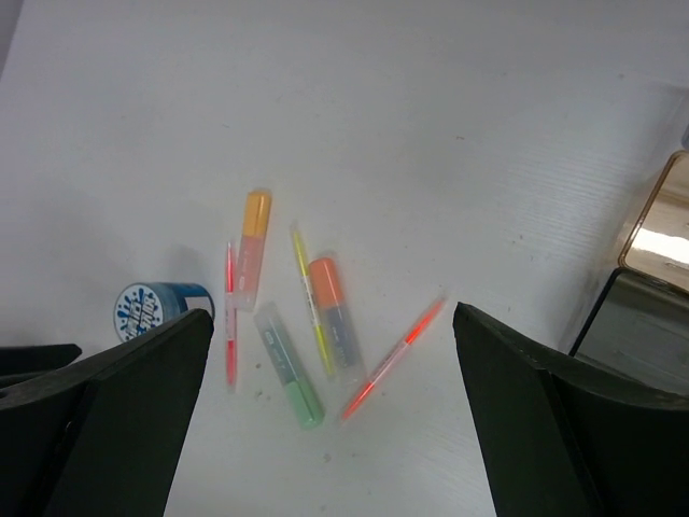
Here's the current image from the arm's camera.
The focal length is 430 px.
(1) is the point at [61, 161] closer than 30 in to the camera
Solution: yes
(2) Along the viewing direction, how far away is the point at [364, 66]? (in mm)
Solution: 401 mm
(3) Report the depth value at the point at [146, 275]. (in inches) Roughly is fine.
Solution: 19 in
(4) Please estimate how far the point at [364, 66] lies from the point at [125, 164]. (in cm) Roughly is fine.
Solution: 30 cm
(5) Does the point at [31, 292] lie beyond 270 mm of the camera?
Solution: yes
